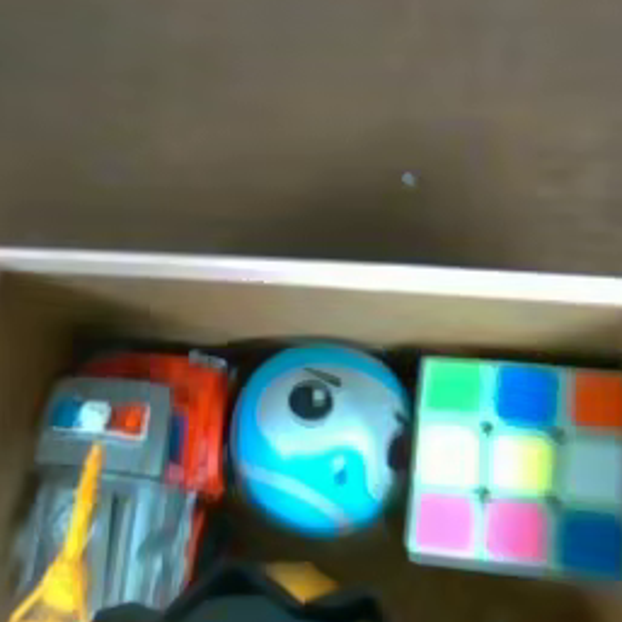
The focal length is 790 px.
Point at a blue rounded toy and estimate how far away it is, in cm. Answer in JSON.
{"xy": [320, 412], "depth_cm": 22.9}
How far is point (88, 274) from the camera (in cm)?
21.8
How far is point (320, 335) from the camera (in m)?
0.246
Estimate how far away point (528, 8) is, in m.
0.307
